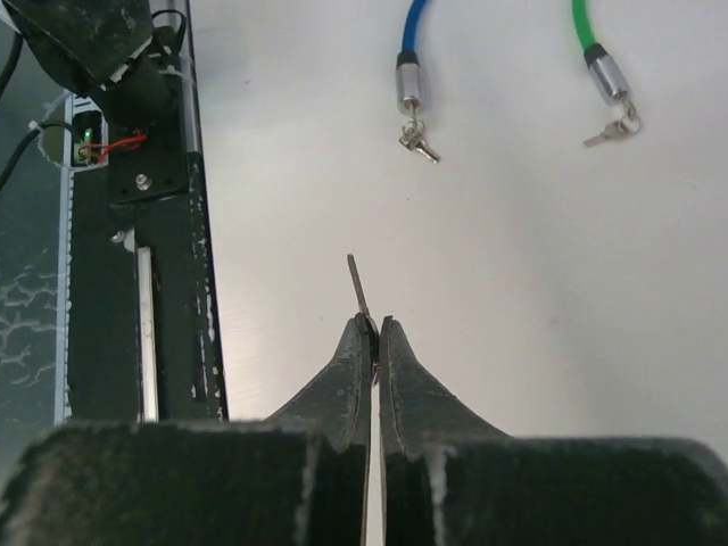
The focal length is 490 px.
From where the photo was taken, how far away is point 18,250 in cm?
43.6

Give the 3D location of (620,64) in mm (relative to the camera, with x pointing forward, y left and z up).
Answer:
(447, -240, 195)

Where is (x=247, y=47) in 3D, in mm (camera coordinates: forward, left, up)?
(500, 118, 229)

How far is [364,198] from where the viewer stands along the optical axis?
424 mm

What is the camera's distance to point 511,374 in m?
0.359

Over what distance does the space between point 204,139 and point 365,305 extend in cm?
23.1

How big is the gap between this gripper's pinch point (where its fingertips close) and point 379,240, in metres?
0.263

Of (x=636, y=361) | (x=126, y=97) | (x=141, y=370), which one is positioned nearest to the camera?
(x=636, y=361)

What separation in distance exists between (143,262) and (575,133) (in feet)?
1.276

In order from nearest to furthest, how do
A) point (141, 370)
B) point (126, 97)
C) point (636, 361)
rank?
point (636, 361) → point (141, 370) → point (126, 97)

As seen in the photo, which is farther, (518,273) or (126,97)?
(126,97)

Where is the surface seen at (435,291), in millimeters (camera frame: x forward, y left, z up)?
(388, -57, -15)

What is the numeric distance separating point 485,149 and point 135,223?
313mm

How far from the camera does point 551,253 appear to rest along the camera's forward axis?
38.9 centimetres

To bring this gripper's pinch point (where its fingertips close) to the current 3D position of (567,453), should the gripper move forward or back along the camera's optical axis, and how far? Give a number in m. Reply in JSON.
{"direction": "back", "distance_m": 0.117}

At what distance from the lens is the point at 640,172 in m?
0.406

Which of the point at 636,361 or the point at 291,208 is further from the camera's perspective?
the point at 291,208

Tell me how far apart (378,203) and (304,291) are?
0.099 metres

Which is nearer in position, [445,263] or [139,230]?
[445,263]

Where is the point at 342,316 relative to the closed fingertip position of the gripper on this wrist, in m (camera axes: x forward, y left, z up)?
(0.239, 0.020, -0.018)

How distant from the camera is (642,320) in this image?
0.364m

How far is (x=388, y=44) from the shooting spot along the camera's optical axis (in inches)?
18.97

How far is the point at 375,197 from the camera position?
42.3 cm

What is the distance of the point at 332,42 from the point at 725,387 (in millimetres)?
453

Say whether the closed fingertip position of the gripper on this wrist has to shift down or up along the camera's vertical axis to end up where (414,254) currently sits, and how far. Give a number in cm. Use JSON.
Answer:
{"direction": "up", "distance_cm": 3.2}

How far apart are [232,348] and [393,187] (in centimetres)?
18.9

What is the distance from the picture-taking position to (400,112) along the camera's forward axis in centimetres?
44.4
